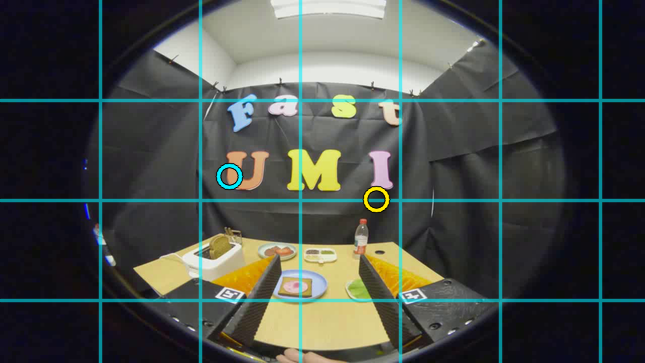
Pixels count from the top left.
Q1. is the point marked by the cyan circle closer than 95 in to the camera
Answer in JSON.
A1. {"value": true}

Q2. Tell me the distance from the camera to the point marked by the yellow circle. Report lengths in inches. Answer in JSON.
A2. {"value_in": 42.9}

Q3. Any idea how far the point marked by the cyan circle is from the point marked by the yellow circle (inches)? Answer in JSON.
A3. {"value_in": 41.9}

